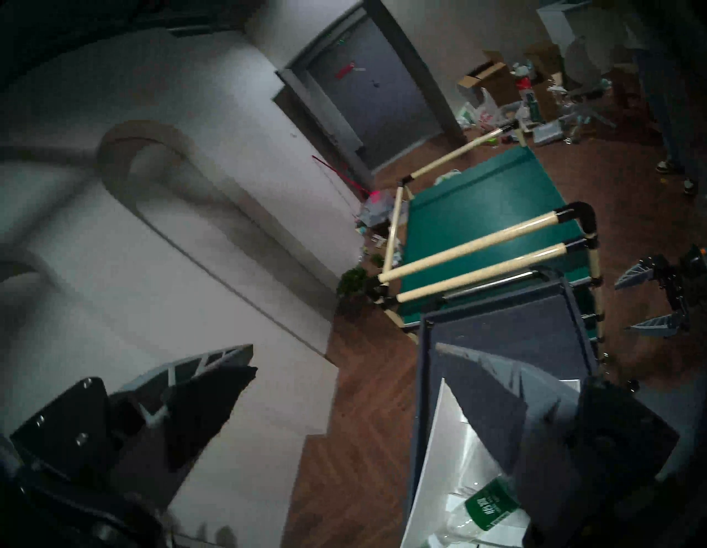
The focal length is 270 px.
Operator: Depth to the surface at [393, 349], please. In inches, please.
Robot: That's 75.8 inches.
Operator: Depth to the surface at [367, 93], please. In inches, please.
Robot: That's 157.2 inches.
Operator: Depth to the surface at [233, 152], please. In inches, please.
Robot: That's 83.5 inches.
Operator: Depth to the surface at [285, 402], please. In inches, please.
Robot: That's 64.1 inches.
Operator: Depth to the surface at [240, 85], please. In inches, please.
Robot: That's 117.7 inches.
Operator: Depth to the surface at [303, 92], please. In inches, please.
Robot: That's 136.6 inches.
